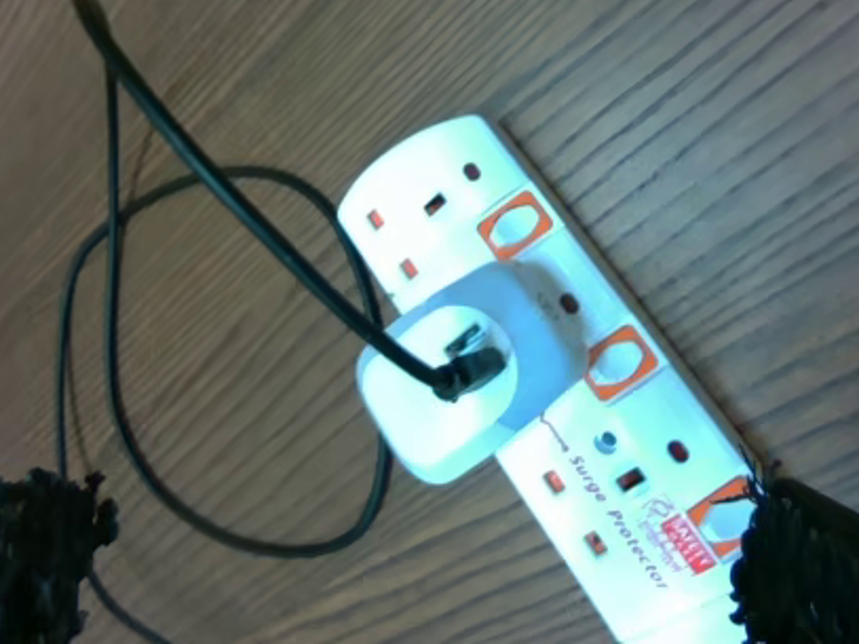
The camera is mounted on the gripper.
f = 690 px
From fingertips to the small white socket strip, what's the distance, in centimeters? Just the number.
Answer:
13.3
